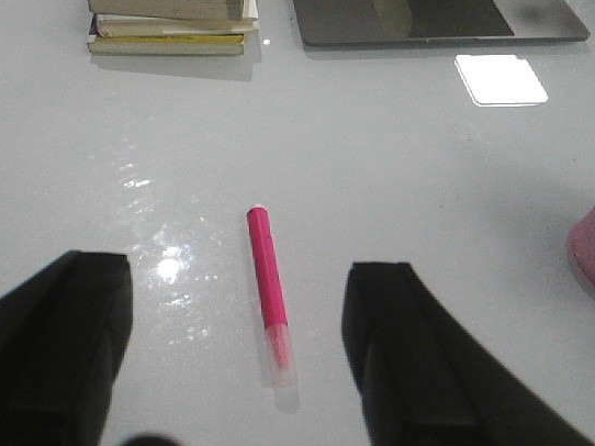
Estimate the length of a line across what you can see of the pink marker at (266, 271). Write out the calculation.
True size ≈ 12.7 cm
Edges: (256, 207), (285, 386)
Size in pixels = sqrt((285 - 256)^2 + (386 - 207)^2) = 181 px
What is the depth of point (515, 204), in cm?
43.2
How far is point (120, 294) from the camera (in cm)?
10.2
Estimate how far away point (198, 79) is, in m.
0.518
